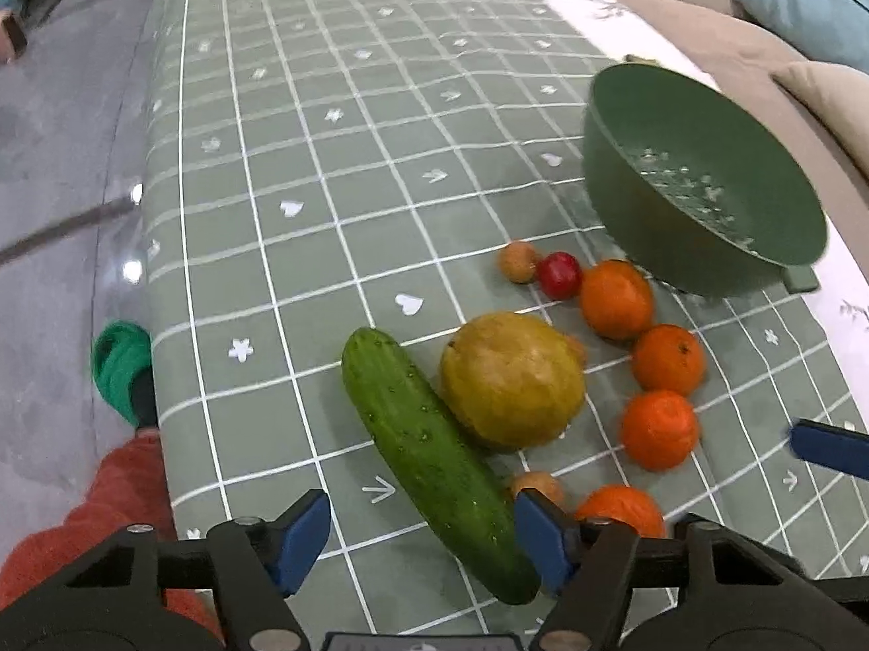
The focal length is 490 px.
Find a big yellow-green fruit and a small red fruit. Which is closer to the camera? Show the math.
Big yellow-green fruit: pixel (511, 380), depth ~ 20.3 cm
Small red fruit: pixel (559, 275), depth ~ 27.1 cm
Comparison: 20.3 < 27.1
Closer: big yellow-green fruit
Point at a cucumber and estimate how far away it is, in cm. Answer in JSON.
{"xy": [431, 457], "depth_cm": 21.0}
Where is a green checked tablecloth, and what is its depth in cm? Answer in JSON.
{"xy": [301, 159], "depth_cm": 31.9}
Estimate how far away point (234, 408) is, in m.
0.243
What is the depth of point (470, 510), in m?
0.202
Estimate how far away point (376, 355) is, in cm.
23.0
